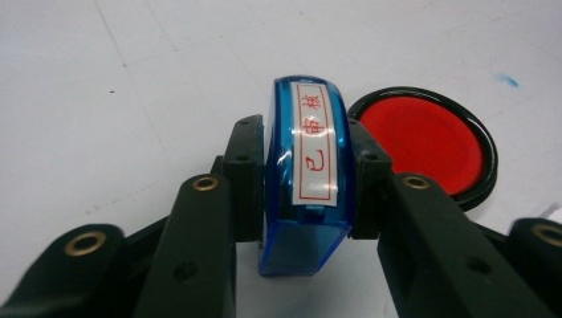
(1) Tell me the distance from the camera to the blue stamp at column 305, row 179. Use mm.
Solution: 68 mm
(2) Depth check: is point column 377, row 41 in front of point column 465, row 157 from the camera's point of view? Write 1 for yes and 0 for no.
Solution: 0
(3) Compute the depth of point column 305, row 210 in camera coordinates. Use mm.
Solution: 66 mm
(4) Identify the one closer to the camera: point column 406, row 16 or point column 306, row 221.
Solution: point column 306, row 221
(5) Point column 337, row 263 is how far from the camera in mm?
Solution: 111 mm
